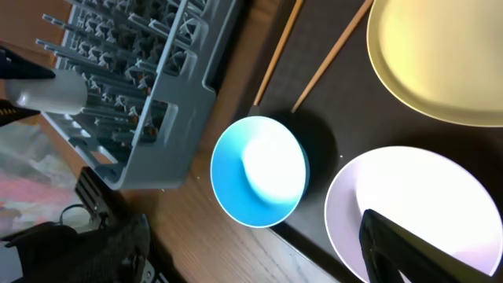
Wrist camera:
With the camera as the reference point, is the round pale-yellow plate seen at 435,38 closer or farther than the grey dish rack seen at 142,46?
closer
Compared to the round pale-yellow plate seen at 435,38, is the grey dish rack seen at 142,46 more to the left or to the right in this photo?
left
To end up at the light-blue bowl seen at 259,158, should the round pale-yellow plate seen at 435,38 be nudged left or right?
left
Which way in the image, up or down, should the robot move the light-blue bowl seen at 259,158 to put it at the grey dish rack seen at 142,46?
up
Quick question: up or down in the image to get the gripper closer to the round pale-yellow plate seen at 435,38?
up
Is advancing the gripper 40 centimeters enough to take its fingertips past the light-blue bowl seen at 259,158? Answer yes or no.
yes
